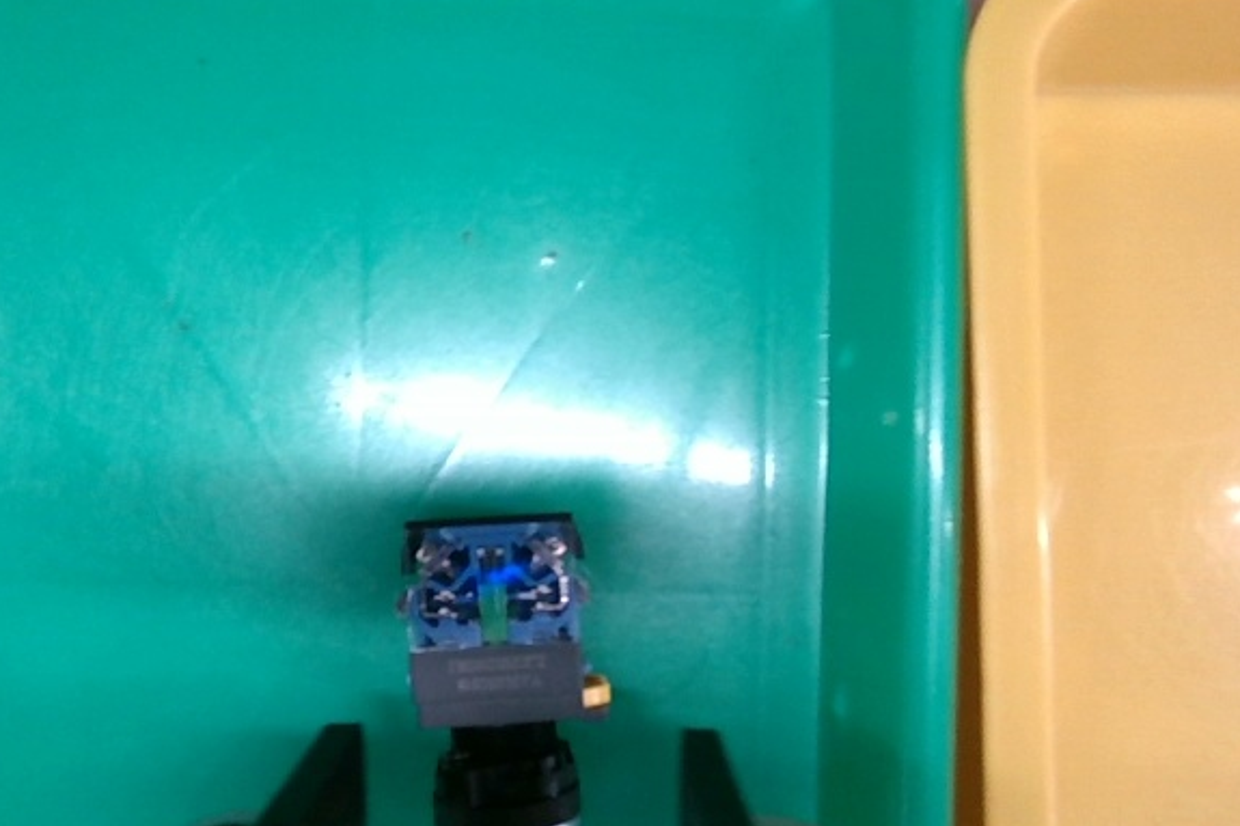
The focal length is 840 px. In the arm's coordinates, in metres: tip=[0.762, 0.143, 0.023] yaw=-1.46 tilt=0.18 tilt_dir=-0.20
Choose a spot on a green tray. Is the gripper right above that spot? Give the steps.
Green tray: at (296, 249)
Spot straight below the gripper: (526, 770)
Offset right in the image: about -0.050 m
Offset up in the image: about 0.110 m
Image right, in the arm's axes = (cos(yaw), sin(yaw)) = (cos(-1.46), sin(-1.46)) = (0.111, -0.994)
Image up, in the arm's axes = (-sin(yaw), cos(yaw)) = (0.994, 0.111)
Move = offset right * image right + offset up * image up = -0.050 * (0.111, -0.994) + 0.110 * (0.994, 0.111) = (0.104, 0.062) m
Target = tip + move = (0.762, 0.143) + (0.104, 0.062) = (0.866, 0.205) m
Distance to move = sqrt(0.104^2 + 0.062^2) = 0.121 m
Lined up (within 0.02 m)? 0.121 >= 0.02, so no
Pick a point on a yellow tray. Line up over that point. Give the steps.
Yellow tray: at (1120, 54)
Spot straight below the gripper: (526, 770)
Offset right in the image: about 0.137 m
Offset up in the image: about 0.154 m
Image right, in the arm's axes = (cos(yaw), sin(yaw)) = (cos(-1.46), sin(-1.46)) = (0.111, -0.994)
Image up, in the arm's axes = (-sin(yaw), cos(yaw)) = (0.994, 0.111)
Move = offset right * image right + offset up * image up = 0.137 * (0.111, -0.994) + 0.154 * (0.994, 0.111) = (0.168, -0.119) m
Target = tip + move = (0.762, 0.143) + (0.168, -0.119) = (0.930, 0.024) m
Distance to move = sqrt(0.168^2 + (-0.119)^2) = 0.206 m
Lined up already (within 0.02 m)? 0.206 >= 0.02, so no
